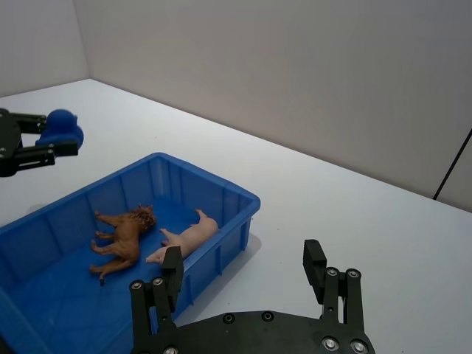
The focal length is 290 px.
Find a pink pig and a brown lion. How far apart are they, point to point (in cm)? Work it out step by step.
Pink pig: at (199, 232), depth ≈ 34.4 cm
Brown lion: at (130, 224), depth ≈ 34.9 cm
Difference in the image plane ≈ 8.5 cm
Depth difference = 34.9 - 34.4 = 0.5 cm
Straight-line distance = √(difference in the image plane² + depth difference²) = √(8.5² + 0.5²) = 8.5 cm
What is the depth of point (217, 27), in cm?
57.1
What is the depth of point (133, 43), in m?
0.728
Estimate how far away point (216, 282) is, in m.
0.325
